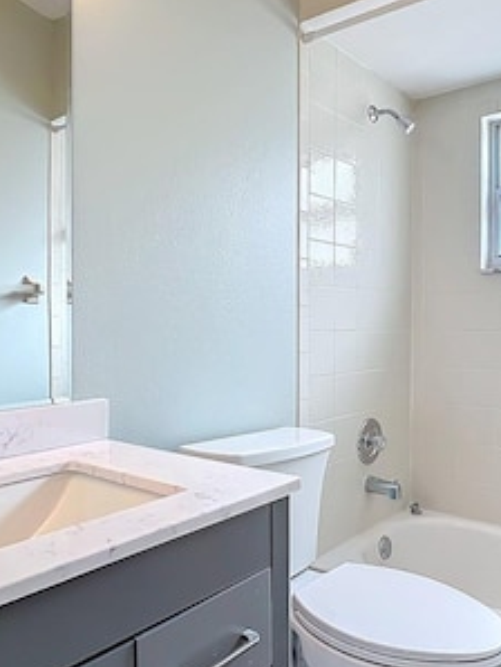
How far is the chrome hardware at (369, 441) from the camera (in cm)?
222.9
